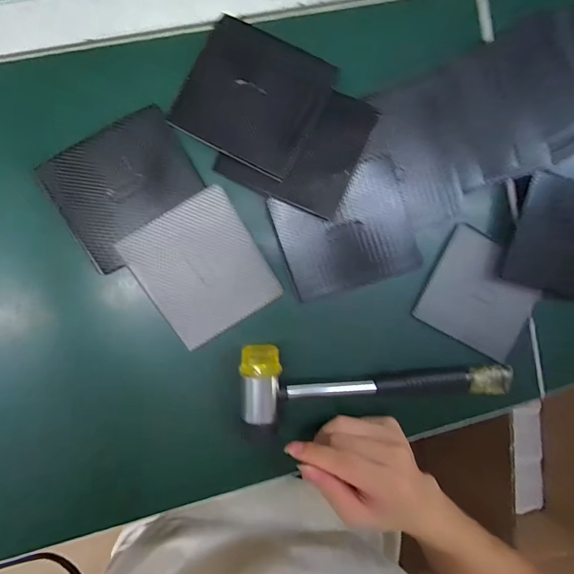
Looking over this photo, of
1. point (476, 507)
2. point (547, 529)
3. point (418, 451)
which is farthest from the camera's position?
point (547, 529)

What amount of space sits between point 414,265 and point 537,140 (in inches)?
5.60

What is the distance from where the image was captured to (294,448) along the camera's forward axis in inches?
11.94

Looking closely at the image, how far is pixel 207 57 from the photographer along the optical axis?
0.306 metres

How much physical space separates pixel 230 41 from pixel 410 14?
0.160 metres

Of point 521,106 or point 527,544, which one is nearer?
point 521,106

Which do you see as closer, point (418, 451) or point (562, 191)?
point (562, 191)

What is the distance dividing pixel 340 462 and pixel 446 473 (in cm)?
50.1

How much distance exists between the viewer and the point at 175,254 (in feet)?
1.029

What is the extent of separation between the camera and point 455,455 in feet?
2.114

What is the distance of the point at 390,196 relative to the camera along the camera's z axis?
31.7cm

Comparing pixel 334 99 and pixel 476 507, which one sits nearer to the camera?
pixel 334 99

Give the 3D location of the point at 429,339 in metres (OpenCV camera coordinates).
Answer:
(0.136, 0.050, 0.353)

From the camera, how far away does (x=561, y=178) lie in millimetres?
493

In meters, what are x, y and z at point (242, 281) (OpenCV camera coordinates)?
(-0.039, -0.005, 0.323)

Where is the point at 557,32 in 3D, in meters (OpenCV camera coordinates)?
(0.232, -0.219, 0.318)

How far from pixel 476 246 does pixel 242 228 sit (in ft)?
0.709

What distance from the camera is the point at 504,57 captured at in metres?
0.318

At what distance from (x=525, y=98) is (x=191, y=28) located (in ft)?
0.929

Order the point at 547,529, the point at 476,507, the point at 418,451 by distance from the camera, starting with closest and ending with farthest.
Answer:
the point at 476,507
the point at 418,451
the point at 547,529

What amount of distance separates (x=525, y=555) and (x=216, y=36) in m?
1.381

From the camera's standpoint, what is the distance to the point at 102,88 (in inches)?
11.99

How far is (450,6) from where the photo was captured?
0.326m
